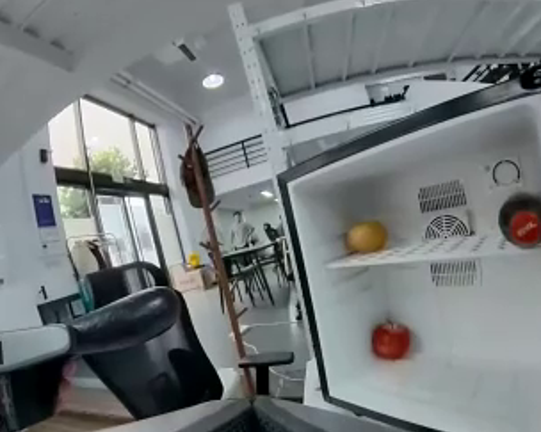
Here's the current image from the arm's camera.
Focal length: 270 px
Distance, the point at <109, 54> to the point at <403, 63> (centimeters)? 186 centimeters
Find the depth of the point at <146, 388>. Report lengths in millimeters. 731 millimeters
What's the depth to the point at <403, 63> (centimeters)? 127 centimeters
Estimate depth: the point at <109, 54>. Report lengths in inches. 65 inches
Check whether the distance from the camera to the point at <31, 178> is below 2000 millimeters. no
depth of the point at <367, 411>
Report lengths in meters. 0.38 meters
